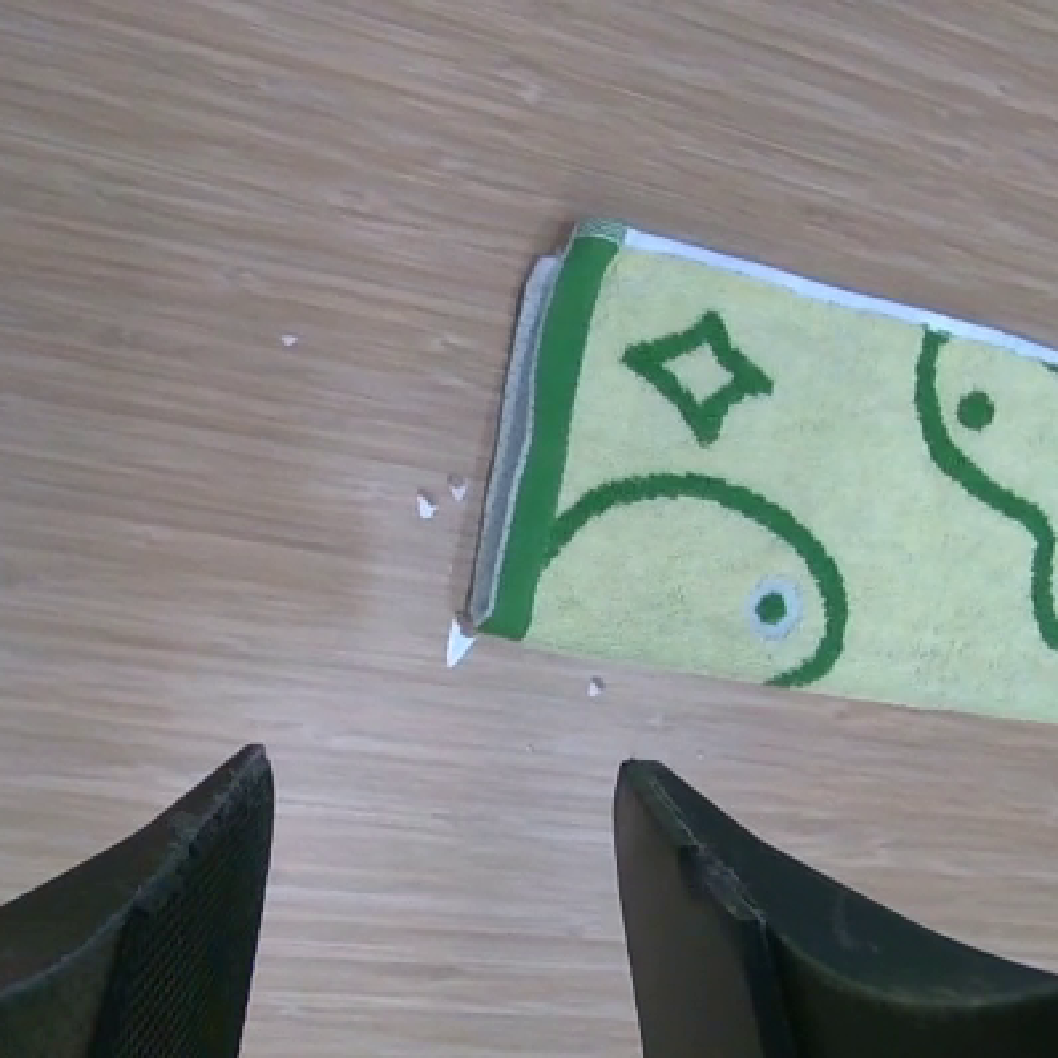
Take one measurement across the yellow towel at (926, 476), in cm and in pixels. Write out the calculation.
Physical span: about 12.5 cm
Opposite edges: (891, 700), (951, 319)
Span in pixels = sqrt((951 - 891)^2 + (700 - 319)^2) = 386 px
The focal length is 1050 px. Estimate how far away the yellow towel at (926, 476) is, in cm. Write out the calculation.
Depth = focal length * physical span / span in pixels = 1050 * 12.5 / 386 = 34.0 cm
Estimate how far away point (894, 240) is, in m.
0.32
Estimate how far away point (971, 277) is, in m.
0.33
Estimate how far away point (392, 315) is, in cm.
29.3
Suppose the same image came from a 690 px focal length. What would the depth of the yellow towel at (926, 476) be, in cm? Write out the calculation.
Depth = focal length * physical span / span in pixels = 690 * 12.5 / 386 = 22.3 cm
